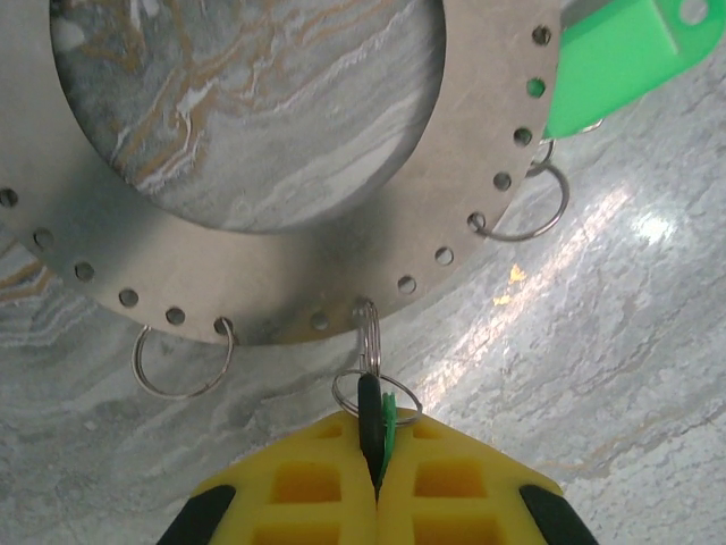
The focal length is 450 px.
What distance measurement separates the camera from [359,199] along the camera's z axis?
0.363ft

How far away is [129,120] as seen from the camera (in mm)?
102

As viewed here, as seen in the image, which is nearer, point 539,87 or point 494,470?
point 494,470

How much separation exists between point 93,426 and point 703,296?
0.17 m

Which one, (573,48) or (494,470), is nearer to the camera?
(494,470)

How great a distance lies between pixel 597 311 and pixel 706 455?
0.06 m

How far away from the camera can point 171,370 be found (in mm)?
112

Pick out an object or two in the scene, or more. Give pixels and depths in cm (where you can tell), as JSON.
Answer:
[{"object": "keyring", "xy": [372, 341]}, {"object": "key", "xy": [387, 417], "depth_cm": 8.2}]

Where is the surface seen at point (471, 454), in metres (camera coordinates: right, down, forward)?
(0.017, 0.029, 0.071)

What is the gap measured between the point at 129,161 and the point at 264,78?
0.04 metres

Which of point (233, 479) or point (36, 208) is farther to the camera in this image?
point (36, 208)

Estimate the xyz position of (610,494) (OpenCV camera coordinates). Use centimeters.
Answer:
(7.2, 6.6, 13.1)

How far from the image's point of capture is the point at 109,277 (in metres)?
0.11

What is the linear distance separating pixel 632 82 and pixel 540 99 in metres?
0.02

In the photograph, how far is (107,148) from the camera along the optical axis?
10.3 centimetres

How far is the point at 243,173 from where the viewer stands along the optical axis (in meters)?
0.11

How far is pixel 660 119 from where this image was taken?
0.380ft

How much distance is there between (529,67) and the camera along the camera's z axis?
10.9 cm
